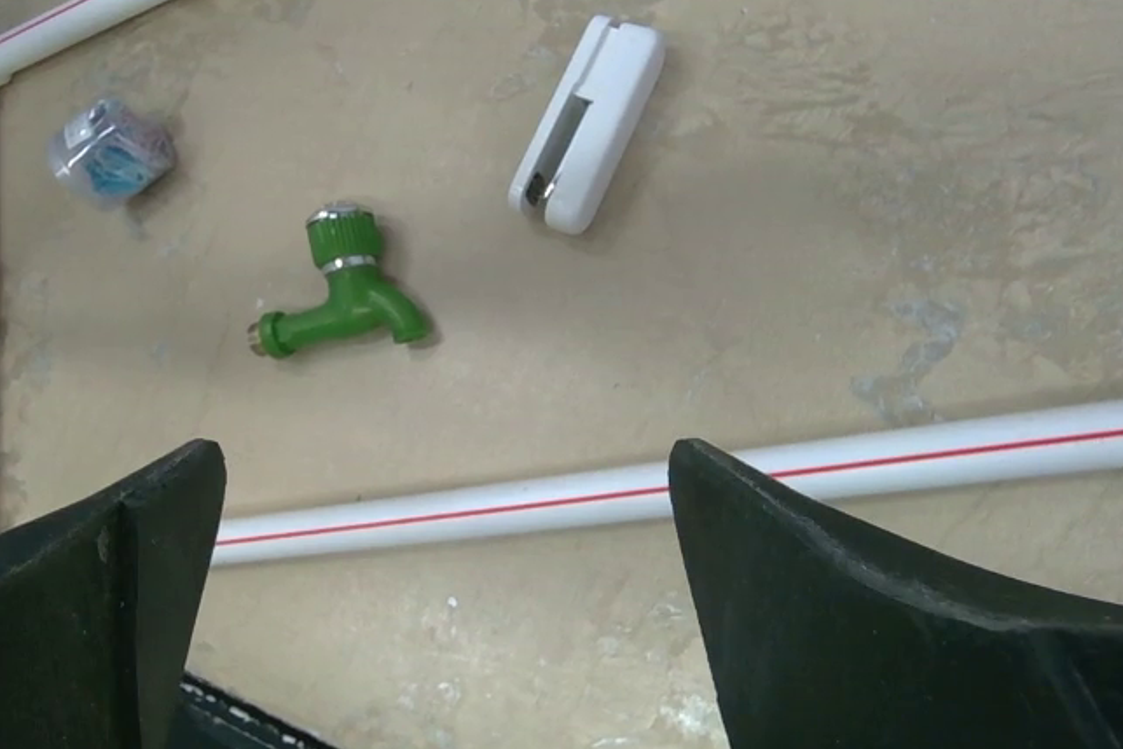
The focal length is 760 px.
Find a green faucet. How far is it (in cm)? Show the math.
Location: (365, 304)
Edge pixels: (324, 206), (339, 338)
Size in pixels = √((339 - 324)² + (338 - 206)²) = 133 px
True size ≈ 7.0 cm
Depth = focal length × true size / size in pixels = 760 × 7.0 / 133 = 40.0 cm
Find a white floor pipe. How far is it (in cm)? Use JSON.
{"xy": [1106, 435], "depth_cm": 27.1}
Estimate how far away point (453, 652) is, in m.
0.385
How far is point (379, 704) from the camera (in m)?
0.397
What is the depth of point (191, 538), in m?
0.132
